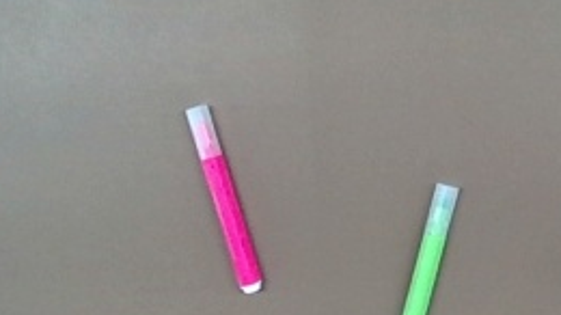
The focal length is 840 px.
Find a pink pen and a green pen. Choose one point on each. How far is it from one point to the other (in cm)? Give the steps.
Pink pen: at (199, 117), depth ≈ 56.3 cm
Green pen: at (443, 197), depth ≈ 56.6 cm
Difference across the image ≈ 17.3 cm
Depth difference = 56.6 - 56.3 = 0.3 cm
Straight-line distance = sqrt(difference across the image^2 + depth difference^2) = sqrt(17.3^2 + 0.3^2) = 17.3 cm
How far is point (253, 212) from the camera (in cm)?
57.9
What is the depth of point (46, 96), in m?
0.57
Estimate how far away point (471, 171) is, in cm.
56.7
